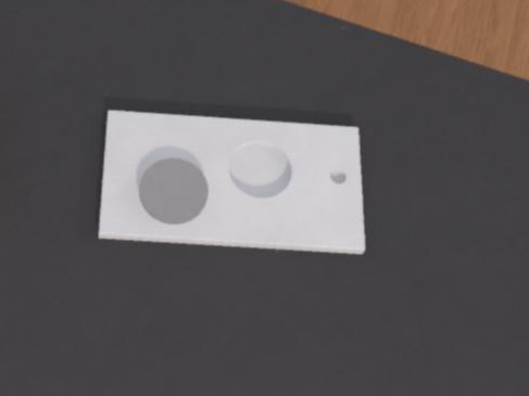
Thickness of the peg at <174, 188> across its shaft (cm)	4.5
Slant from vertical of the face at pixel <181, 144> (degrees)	90
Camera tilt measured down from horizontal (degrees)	64
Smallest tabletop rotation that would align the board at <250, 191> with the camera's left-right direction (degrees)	0
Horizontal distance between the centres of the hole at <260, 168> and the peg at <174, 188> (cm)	6.1
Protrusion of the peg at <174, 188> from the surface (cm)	0.6
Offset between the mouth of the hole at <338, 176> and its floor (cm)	0.5
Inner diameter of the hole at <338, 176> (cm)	1.1
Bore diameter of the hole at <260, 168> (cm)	4.3
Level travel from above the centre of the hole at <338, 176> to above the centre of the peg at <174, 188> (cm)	11.1
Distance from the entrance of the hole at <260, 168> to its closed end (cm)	0.7
